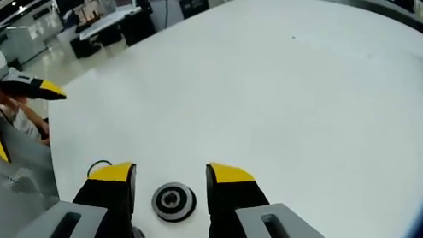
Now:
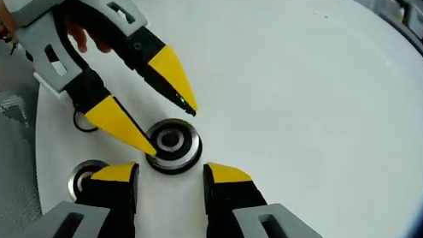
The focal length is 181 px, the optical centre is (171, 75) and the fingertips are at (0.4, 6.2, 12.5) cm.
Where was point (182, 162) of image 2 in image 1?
[182, 213]
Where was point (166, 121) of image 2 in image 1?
[165, 186]
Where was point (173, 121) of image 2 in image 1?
[171, 185]
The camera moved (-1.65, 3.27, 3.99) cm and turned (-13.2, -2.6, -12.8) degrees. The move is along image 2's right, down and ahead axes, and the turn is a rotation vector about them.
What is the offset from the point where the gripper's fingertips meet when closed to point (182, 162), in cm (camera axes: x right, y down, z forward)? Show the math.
In image 1: (182, 213)
Lens distortion: too large to triangulate
Estimated depth ≈ 11.2 cm
Right of the camera ≈ 0.8 cm
Down from the camera ≈ 5.9 cm
From the fingertips = (right, down, depth) - fingertips = (0.8, 5.9, 11.2) - (0.4, 6.2, 12.5) = (0.4, -0.3, -1.3) cm
Between the fingers? yes
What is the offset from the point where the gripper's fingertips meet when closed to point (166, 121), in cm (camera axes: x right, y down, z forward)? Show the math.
In image 1: (165, 186)
Lens distortion: too large to triangulate
Estimated depth ≈ 13.6 cm
Right of the camera = (x - centre x) × depth / focal length = (166 - 171) × 13.6 / 181 = -0.4 cm
Down from the camera = (y - centre y) × depth / focal length = (121 - 75) × 13.6 / 181 = 3.5 cm
From the fingertips = (right, down, depth) - fingertips = (-0.4, 3.5, 13.6) - (0.4, 6.2, 12.5) = (-0.8, -2.7, 1.1) cm
Between the fingers? no
